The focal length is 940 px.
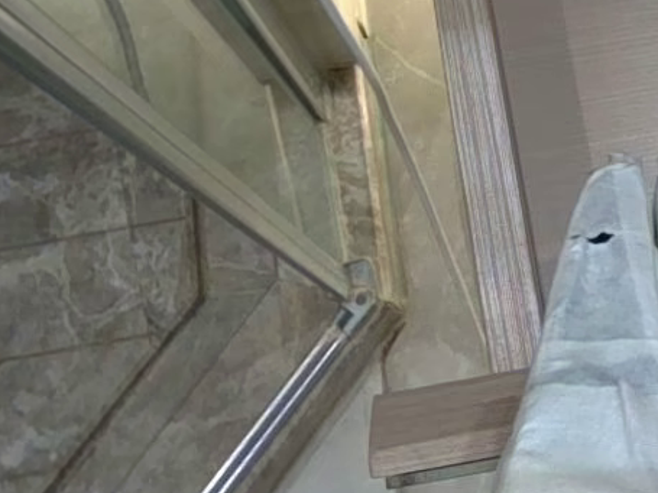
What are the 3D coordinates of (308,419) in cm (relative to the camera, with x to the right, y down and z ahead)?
(-1.1, 10.0, 56.0)

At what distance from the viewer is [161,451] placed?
0.56 meters

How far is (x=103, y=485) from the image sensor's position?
572mm

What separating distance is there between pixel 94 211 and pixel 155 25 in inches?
10.94

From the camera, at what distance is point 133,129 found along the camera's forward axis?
0.31 metres

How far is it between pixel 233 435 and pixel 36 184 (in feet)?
0.70

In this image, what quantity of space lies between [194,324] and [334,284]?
0.10 m

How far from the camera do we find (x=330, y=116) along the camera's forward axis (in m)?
0.60

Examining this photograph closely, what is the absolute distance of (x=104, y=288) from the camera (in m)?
0.61

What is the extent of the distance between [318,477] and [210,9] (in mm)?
279

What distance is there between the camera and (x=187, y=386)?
575 millimetres

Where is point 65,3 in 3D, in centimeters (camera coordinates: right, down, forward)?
(-7.5, -7.1, 30.0)

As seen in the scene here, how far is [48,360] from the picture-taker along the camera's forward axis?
0.60 m

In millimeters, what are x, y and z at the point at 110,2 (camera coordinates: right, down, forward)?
(-70, -81, 335)

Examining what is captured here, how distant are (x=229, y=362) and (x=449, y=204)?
0.17 meters

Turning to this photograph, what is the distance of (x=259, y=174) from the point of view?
17.57 inches

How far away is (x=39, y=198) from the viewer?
2.107 feet
